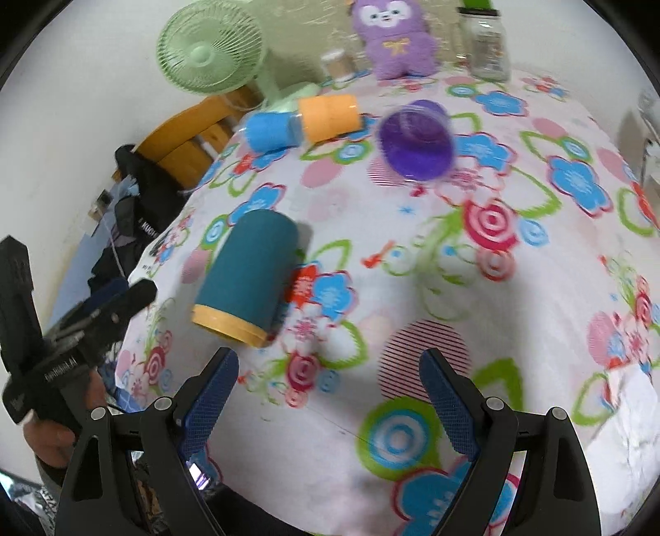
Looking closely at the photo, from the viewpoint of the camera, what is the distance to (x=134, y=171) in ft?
2.18

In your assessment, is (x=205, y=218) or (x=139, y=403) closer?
(x=139, y=403)

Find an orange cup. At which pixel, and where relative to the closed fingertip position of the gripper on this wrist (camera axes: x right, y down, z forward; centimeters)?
[330,116], offset (0.2, -23.9, 13.3)

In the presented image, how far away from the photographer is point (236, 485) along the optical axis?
15.2cm

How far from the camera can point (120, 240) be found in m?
0.87

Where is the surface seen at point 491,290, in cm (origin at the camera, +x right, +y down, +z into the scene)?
(11.2, 0.6, 14.8)

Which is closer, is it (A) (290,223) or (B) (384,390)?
(B) (384,390)

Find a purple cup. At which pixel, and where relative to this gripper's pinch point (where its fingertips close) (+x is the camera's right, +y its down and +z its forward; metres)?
[415, 138], offset (0.094, -0.193, 0.105)

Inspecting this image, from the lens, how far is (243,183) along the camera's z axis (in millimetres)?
349

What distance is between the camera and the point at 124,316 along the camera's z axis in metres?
0.12

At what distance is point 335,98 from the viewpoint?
0.842 ft

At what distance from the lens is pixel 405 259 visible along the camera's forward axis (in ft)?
0.61

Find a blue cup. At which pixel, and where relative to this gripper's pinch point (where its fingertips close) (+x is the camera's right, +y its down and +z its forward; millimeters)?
[270, 130], offset (-82, -251, 179)

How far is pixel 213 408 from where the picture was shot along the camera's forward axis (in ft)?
0.28

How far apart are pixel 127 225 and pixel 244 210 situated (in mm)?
855

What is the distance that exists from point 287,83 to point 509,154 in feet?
1.84

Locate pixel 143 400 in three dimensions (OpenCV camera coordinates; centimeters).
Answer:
(-23.9, 15.3, 23.7)

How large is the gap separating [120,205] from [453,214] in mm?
1163

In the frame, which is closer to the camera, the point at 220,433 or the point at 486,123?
the point at 220,433

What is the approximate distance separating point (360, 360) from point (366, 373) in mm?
10
